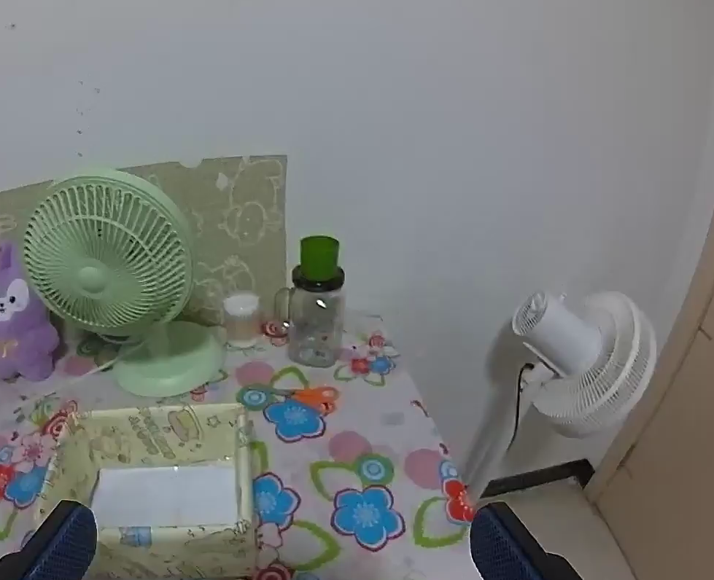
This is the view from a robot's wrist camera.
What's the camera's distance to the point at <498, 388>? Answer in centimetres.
102.6 centimetres.

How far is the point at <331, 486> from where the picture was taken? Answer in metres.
0.472 metres.

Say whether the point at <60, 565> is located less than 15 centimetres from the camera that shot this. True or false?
True.

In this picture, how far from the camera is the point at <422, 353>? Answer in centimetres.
90.9 centimetres.

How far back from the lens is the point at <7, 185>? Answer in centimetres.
52.4 centimetres.

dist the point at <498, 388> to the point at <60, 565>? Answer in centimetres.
105.4 centimetres.

